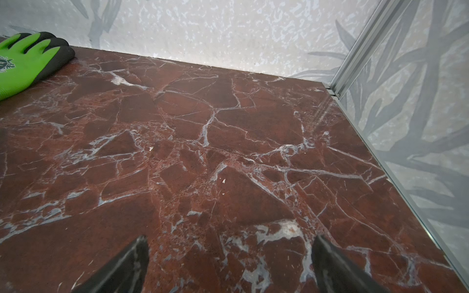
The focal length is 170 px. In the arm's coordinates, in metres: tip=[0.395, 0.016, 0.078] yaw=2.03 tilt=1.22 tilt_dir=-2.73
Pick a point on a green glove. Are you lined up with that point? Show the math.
Green glove: pixel (35, 55)
Where the gripper would land if lowered straight down: (219, 266)
Error right in the image ≈ -0.320 m
Error up in the image ≈ 0.260 m
Image right, in the arm's axes = (cos(yaw), sin(yaw)) = (cos(2.03), sin(2.03)) = (-0.443, 0.896)
Image up, in the arm's axes = (-sin(yaw), cos(yaw)) = (-0.896, -0.443)
Move = error right * image right + error up * image up = -0.320 * (-0.443, 0.896) + 0.260 * (-0.896, -0.443) = (-0.091, -0.402) m
New position = tip + move = (0.395, 0.016) + (-0.091, -0.402) = (0.304, -0.386) m
Distance to move = sqrt((-0.091)^2 + (-0.402)^2) = 0.412 m
Lined up (within 0.02 m)? 0.412 >= 0.02, so no
